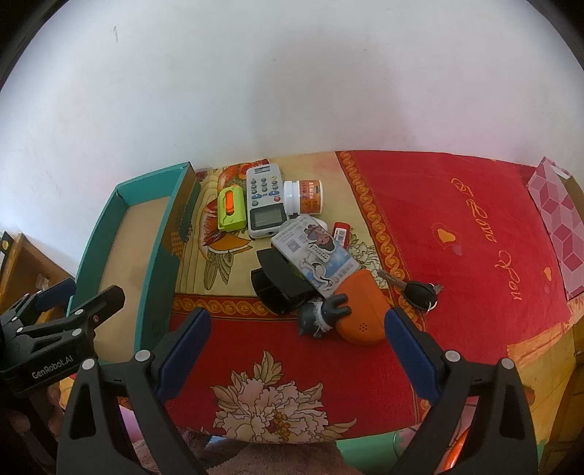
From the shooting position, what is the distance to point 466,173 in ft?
0.992

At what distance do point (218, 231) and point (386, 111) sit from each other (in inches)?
12.10

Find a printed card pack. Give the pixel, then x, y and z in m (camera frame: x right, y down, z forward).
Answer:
[314,256], at (0.021, 0.012, 0.233)

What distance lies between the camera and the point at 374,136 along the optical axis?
0.322m

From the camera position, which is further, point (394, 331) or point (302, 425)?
point (302, 425)

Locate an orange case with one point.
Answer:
[365,314]

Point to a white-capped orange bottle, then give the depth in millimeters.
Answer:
[305, 197], 241 millimeters

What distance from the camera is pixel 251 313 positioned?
22.6 centimetres

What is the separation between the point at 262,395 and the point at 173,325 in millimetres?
132

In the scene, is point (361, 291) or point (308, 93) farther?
point (308, 93)

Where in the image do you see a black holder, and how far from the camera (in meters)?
(283, 283), 0.208 meters

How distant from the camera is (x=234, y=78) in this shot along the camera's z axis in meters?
0.236

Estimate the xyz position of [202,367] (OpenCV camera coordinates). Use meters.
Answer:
(-0.096, 0.128, 0.197)

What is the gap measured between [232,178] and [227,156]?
1.62 inches

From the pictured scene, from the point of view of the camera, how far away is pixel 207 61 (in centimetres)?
20.6

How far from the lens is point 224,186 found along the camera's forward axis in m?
0.336

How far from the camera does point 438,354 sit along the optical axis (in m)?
0.065

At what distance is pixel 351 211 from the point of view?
0.921 feet

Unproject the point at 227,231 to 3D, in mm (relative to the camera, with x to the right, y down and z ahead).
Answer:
(-87, -17, 284)

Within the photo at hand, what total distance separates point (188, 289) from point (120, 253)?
0.598ft

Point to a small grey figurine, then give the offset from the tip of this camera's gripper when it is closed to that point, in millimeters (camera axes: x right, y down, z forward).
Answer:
[316, 316], offset (19, 27, 63)

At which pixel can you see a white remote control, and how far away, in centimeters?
(265, 199), 29.3 centimeters

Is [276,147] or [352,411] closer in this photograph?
[352,411]
